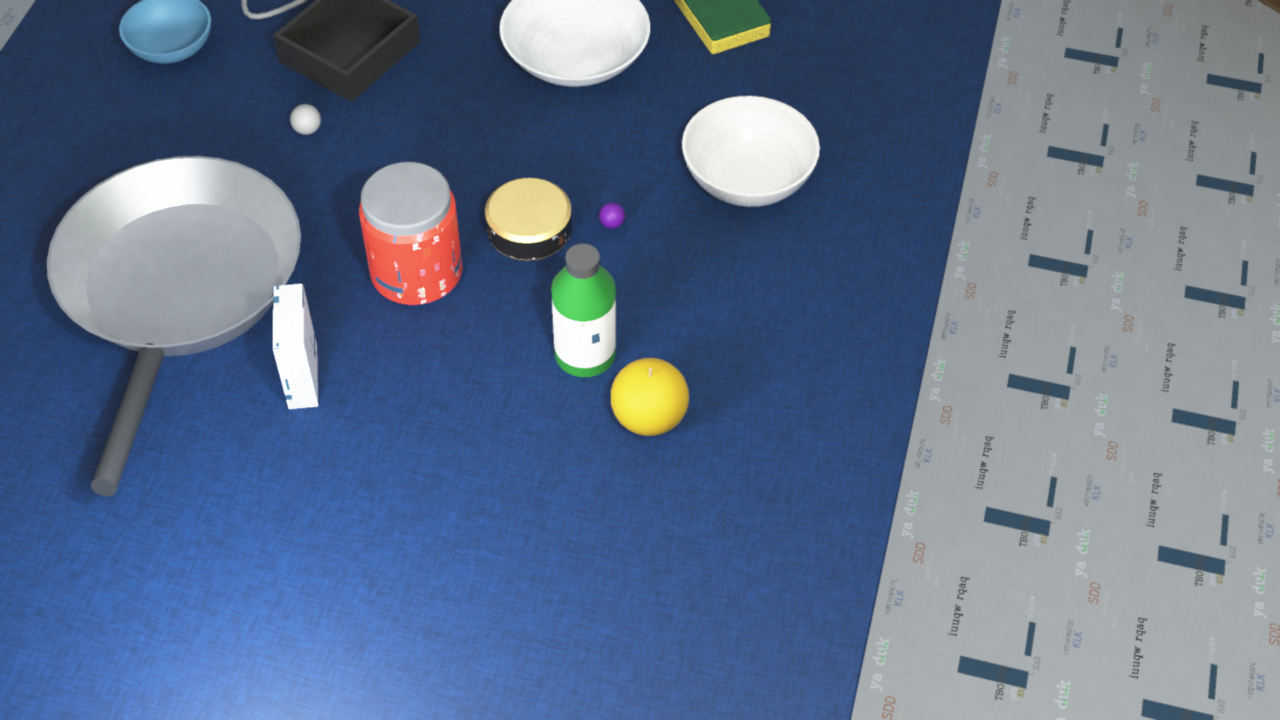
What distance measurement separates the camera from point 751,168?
5.962 ft

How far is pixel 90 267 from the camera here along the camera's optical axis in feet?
5.679

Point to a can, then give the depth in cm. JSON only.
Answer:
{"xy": [528, 218], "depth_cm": 173.3}

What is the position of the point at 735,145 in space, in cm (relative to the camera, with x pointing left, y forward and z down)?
(-9.9, 183.1, -22.2)

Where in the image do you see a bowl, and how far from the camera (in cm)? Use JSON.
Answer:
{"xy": [574, 38], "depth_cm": 193.0}

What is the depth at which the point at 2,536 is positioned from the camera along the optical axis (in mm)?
1552

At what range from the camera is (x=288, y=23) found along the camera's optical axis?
189.0 cm

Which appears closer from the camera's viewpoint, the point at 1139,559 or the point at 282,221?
the point at 282,221

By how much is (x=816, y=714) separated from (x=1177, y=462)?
1281mm

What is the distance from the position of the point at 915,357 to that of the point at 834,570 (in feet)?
0.820

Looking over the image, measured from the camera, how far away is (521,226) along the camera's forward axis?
1726 mm

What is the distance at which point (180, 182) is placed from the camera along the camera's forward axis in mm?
1772

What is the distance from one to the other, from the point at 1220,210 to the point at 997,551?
2.538 feet

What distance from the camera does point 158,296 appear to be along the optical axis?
5.610 ft

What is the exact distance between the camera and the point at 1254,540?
97.77 inches

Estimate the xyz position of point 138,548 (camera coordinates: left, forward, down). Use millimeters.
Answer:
(439, 1546, 165)

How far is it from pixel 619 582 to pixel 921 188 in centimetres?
55.3

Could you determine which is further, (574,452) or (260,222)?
(260,222)

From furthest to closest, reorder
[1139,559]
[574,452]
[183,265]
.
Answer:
[1139,559]
[183,265]
[574,452]
